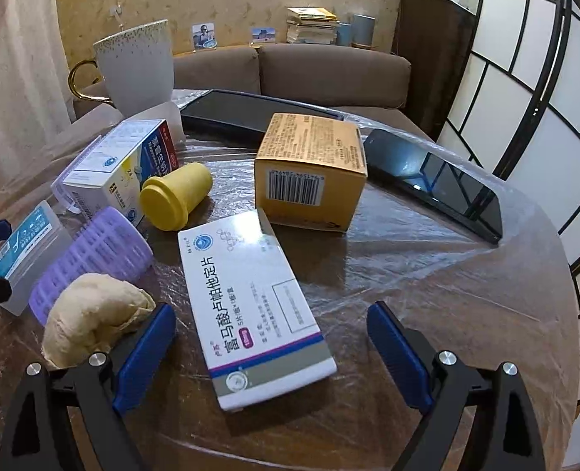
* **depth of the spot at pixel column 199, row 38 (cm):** 97.7
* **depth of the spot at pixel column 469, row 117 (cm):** 110.8
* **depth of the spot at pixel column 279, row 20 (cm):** 106.3
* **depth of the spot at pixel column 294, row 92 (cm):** 117.1
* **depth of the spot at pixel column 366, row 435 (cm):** 8.6
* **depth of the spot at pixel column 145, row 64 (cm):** 18.7
